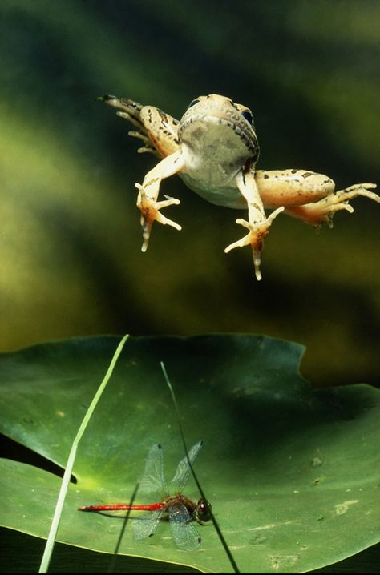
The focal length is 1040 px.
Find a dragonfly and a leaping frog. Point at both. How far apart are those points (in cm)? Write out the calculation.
Dragonfly: at (167, 502), depth ~ 32.0 cm
Leaping frog: at (227, 170), depth ~ 25.9 cm
Gap across the image ~ 9.6 cm
Depth gap = 32.0 - 25.9 = 6.1 cm
Distance = sqrt(gap across the image**2 + depth gap**2) = sqrt(9.6**2 + 6.1**2) = 11.4 cm
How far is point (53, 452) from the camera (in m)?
0.366
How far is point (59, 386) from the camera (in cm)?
40.6
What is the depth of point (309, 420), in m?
0.394
